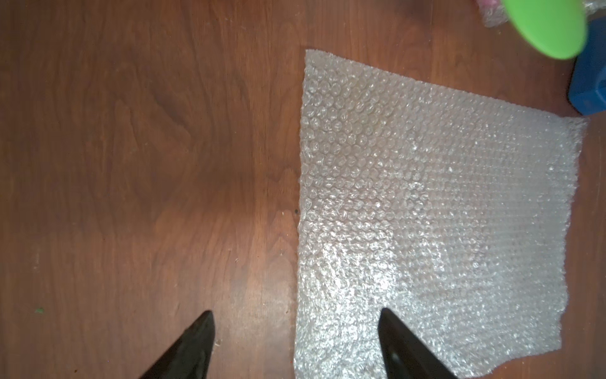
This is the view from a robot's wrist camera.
Is the gap between the fingertips and the bubble wrap at [438, 179] smaller than 10 cm?
no
